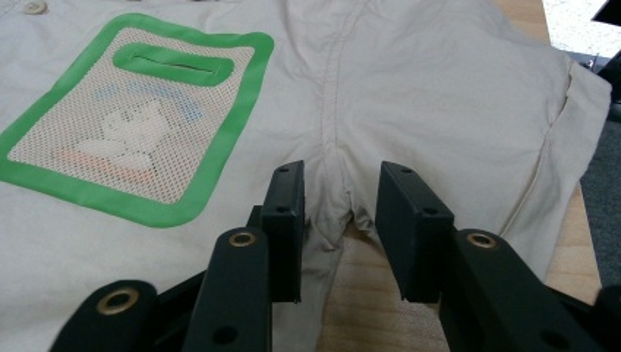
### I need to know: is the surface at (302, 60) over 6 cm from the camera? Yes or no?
Yes.

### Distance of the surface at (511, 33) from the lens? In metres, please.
0.150 m.

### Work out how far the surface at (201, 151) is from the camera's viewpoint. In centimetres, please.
12.3 cm.

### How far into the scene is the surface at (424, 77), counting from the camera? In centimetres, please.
12.7 cm.

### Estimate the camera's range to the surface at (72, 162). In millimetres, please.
121 mm.

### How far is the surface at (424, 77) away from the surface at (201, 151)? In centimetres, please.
9.3 cm.

